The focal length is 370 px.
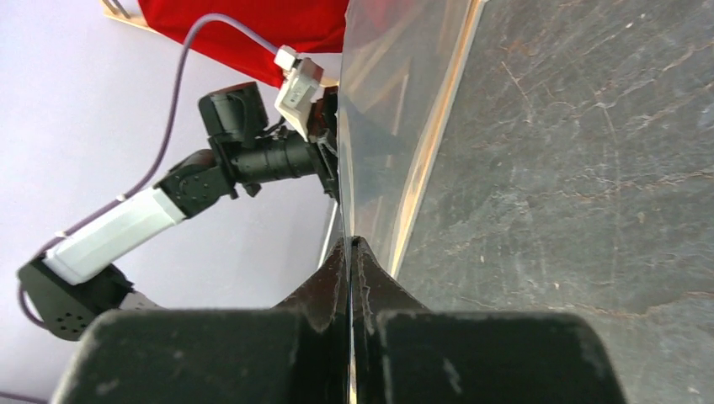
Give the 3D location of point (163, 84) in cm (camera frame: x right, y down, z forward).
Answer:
(-45.8, -28.4, 86.5)

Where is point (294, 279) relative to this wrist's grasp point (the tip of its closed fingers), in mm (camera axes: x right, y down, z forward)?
(-156, 182, 793)

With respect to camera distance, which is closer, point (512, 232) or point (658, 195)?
point (658, 195)

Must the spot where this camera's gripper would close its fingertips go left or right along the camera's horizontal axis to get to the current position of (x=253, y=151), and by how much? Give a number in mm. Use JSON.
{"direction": "left", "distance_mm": 119}

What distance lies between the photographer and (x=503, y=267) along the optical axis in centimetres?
25.2

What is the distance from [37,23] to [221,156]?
0.74 meters

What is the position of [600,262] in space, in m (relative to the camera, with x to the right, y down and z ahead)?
(0.125, 0.030, 0.184)

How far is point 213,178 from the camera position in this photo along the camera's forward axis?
435 millimetres

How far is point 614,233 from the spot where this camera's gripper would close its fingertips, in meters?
0.14

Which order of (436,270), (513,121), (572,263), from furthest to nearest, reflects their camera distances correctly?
1. (436,270)
2. (513,121)
3. (572,263)

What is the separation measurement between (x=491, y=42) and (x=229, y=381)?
37.6 cm

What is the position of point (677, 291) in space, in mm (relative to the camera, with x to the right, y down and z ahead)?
(134, 37, 150)

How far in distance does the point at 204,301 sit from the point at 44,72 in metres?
0.63

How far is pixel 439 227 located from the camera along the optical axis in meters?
0.35

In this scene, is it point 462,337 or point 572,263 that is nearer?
point 462,337

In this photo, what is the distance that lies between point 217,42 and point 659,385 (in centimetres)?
64.9

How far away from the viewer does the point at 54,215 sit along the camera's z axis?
803 mm

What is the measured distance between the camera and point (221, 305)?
2.935 ft

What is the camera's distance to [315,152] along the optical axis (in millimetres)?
405

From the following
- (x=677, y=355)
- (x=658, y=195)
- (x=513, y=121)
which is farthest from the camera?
(x=513, y=121)

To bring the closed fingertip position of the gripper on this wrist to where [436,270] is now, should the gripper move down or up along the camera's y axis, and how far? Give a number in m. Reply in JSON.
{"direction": "down", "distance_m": 0.045}

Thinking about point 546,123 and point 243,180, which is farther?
point 243,180

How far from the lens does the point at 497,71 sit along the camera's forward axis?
12.54 inches

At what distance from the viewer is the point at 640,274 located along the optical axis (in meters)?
0.17

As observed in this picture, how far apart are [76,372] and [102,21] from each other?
107.0 centimetres

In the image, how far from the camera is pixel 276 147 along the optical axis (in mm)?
426

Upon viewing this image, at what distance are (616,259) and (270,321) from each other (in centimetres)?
19.9
